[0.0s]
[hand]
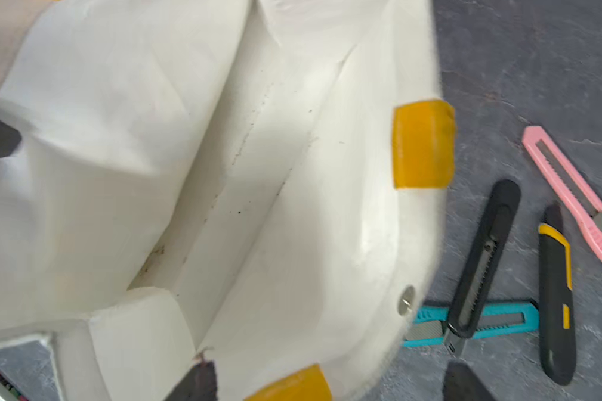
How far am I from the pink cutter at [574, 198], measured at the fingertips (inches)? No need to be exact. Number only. 16
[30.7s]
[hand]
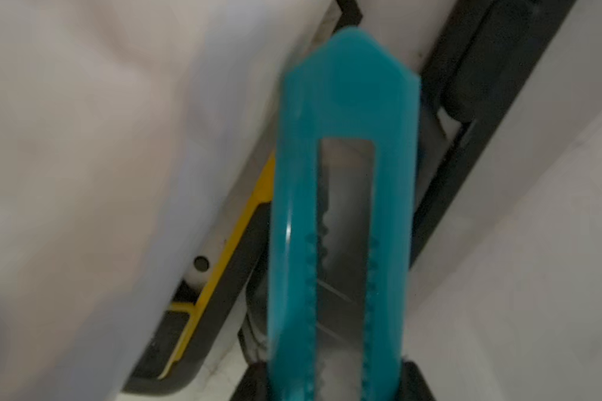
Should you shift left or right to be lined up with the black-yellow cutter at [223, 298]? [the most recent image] left
